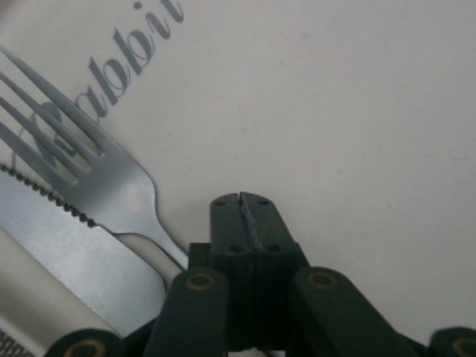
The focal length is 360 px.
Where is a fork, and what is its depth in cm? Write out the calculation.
Position in the image: (106, 185)
Edges: (53, 189), (106, 134)
Size in the image = sqrt((106 - 53)^2 + (189 - 134)^2) = 76 px
Physical size: about 2.5 cm
Distance from the camera = focal length * physical size / size in the image = 360 * 2.5 / 76 = 11.8 cm
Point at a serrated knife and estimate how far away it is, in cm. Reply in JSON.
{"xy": [95, 265], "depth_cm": 11.3}
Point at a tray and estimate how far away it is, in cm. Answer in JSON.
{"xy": [366, 111], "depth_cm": 12.2}
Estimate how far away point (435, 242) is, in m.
0.116
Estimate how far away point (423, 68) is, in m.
0.124
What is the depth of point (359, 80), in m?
0.124
